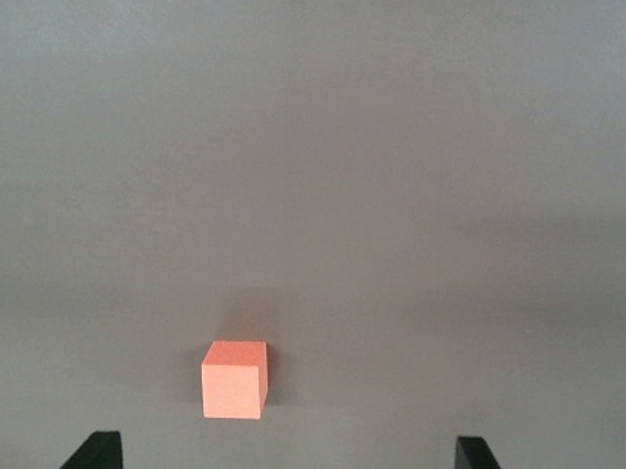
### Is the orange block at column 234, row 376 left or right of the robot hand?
Left

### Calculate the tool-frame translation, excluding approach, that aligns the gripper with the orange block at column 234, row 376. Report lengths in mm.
Left 85 mm, down 129 mm

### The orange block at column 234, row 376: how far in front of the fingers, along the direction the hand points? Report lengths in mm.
411 mm

